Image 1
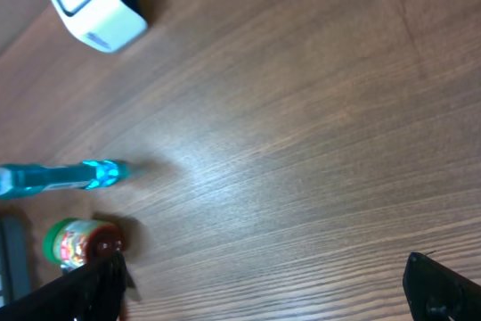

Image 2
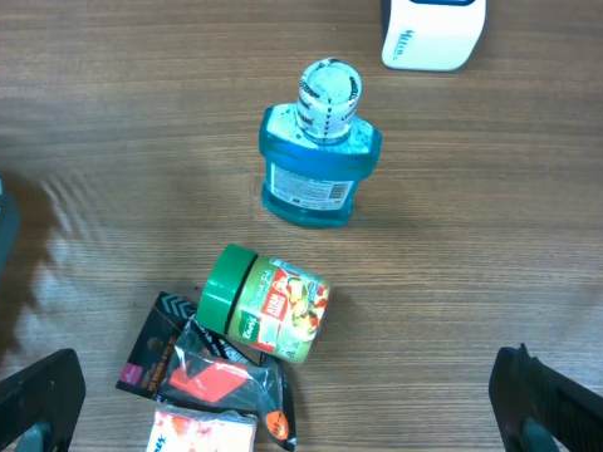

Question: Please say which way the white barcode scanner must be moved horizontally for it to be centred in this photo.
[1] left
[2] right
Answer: [1] left

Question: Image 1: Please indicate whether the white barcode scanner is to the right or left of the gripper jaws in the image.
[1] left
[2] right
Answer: [1] left

